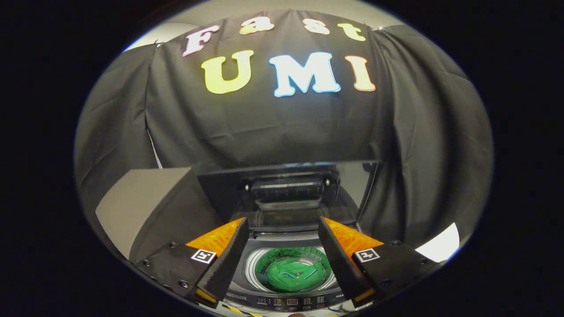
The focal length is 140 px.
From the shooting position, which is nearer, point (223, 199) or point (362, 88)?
point (223, 199)

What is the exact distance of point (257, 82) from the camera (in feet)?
2.141

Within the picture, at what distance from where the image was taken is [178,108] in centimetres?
63.5

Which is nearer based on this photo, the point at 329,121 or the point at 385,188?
the point at 329,121

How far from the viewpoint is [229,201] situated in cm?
29.4

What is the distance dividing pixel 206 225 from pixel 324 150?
0.715m

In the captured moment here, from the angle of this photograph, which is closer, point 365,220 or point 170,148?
point 170,148

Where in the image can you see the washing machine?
(246, 290)

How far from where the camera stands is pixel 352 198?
293 mm

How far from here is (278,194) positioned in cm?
26.3

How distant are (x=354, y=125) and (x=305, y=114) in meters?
0.302

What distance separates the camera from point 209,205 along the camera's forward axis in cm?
29.1

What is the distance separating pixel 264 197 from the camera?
0.896ft

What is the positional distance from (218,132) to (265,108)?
31.7 cm

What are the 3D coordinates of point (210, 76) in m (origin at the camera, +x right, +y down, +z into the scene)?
(-0.439, -0.592, 0.601)

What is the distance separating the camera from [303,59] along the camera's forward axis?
0.586m

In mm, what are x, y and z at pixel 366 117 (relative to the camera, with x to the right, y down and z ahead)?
(492, -330, 743)

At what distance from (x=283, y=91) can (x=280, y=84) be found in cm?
4.8
